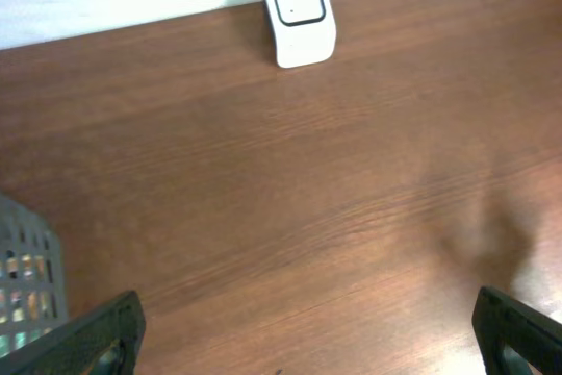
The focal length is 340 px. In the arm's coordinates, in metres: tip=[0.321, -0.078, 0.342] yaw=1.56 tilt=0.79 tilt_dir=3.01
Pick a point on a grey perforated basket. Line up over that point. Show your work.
Grey perforated basket: at (22, 305)
Going straight down, the gripper lands at: (275, 303)
Gap right in the image ≈ -0.224 m
Gap up in the image ≈ -0.003 m
Image right, in the arm's axes = (cos(yaw), sin(yaw)) = (cos(1.56), sin(1.56)) = (0.011, 1.000)
Image up, in the arm's axes = (-sin(yaw), cos(yaw)) = (-1.000, 0.011)
Move = gap right · image right + gap up · image up = -0.224 · (0.011, 1.000) + (-0.003) · (-1.000, 0.011) = (0.001, -0.224) m
Goal = tip + move = (0.321, -0.078) + (0.001, -0.224) = (0.322, -0.302) m
Length of the move = √(0.001² + (-0.224)²) = 0.224 m
Already lined up (within 0.02 m)? 0.224 ≥ 0.02, so no
